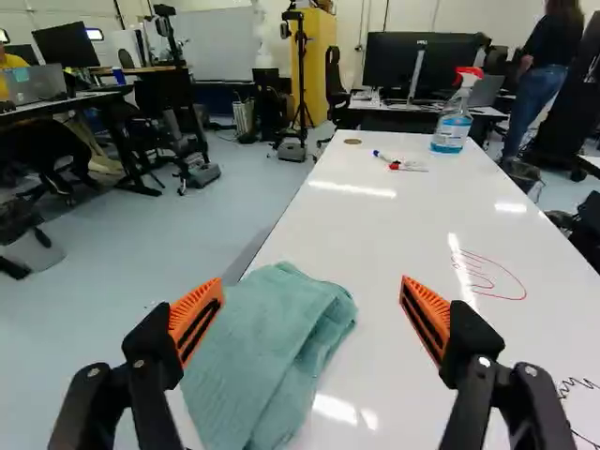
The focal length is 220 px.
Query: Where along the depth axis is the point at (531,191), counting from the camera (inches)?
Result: 88.2 in
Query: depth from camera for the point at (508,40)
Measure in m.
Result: 3.347 m
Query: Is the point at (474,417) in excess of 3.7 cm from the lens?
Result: yep
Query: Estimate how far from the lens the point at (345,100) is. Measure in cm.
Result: 271.1 cm
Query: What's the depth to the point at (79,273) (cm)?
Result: 138.2 cm
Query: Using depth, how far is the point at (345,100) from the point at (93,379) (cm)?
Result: 315.9 cm
